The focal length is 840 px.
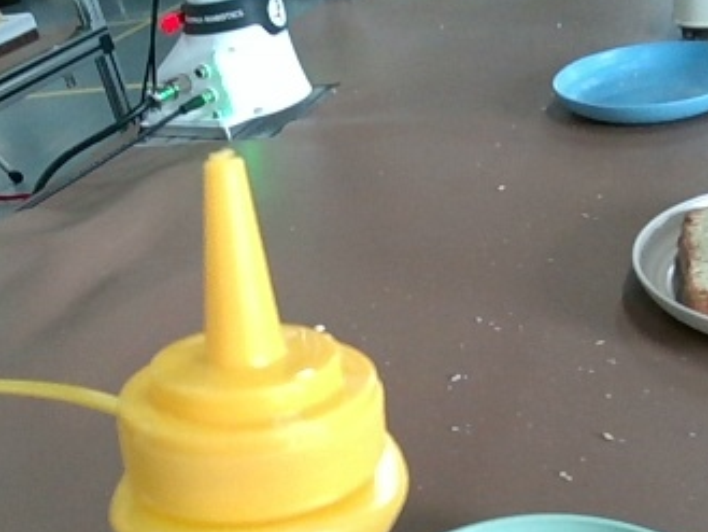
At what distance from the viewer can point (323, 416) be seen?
11.0 centimetres

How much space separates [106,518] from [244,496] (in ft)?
1.337

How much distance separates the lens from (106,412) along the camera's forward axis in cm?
57.0

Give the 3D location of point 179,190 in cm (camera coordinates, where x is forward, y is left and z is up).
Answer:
(91.5, 18.9, 8.0)

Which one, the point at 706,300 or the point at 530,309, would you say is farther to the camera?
the point at 530,309

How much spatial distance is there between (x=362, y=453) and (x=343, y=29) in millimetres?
1384

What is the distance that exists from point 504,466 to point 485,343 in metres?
0.122

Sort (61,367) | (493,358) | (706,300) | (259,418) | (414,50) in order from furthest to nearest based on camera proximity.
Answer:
(414,50) > (61,367) > (493,358) > (706,300) > (259,418)

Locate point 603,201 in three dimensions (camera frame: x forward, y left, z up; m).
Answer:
(0.709, -0.209, 0.053)

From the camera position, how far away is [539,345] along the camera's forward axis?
0.545 metres

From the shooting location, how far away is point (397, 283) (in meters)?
0.653

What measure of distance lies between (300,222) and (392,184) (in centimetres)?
10.5

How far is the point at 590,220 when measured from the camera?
26.86 inches

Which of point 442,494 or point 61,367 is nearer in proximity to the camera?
point 442,494

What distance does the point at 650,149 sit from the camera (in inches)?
30.80

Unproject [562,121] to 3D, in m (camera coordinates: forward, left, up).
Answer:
(0.885, -0.216, 0.148)

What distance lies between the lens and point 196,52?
41.18 inches

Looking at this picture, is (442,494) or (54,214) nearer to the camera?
(442,494)

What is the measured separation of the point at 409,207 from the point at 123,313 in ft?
0.888

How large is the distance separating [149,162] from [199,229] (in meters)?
0.243

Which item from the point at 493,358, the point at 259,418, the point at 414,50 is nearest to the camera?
the point at 259,418

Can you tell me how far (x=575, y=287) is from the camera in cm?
60.2

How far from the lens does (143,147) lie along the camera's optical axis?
1078 mm
